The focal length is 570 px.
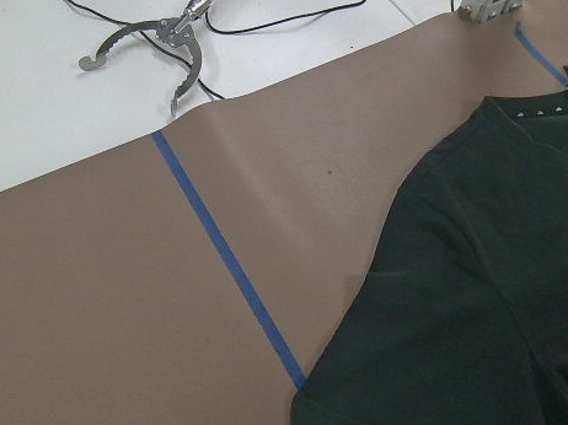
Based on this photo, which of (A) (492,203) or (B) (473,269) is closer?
(B) (473,269)

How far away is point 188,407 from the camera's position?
40.7 cm

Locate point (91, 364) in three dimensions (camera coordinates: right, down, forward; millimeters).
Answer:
(-142, 112, 417)

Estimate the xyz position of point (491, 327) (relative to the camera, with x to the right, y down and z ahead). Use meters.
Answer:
(0.159, 0.089, 0.447)

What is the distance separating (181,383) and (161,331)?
0.143 feet

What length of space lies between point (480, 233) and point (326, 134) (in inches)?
6.46

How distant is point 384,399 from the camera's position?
418mm

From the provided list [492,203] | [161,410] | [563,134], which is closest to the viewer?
[161,410]

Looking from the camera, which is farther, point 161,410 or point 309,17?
point 309,17

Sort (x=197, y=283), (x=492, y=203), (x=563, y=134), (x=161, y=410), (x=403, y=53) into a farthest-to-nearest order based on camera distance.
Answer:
(x=403, y=53) → (x=563, y=134) → (x=492, y=203) → (x=197, y=283) → (x=161, y=410)

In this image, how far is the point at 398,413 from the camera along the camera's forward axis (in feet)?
1.357

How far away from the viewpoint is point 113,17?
2.459 feet

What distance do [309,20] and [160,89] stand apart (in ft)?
0.756

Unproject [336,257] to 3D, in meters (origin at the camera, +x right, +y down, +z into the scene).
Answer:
(0.043, 0.037, 0.477)

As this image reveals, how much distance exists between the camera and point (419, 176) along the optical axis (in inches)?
20.07

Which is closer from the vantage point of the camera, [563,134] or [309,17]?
[563,134]

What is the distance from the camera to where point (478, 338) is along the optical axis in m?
0.443

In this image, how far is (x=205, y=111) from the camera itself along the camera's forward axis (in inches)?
21.35

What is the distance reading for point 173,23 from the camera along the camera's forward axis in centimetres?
71.2

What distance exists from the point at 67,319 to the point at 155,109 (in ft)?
1.034

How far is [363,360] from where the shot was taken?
43.1cm

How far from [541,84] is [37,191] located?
1.643ft

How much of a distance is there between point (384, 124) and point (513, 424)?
28.1 cm
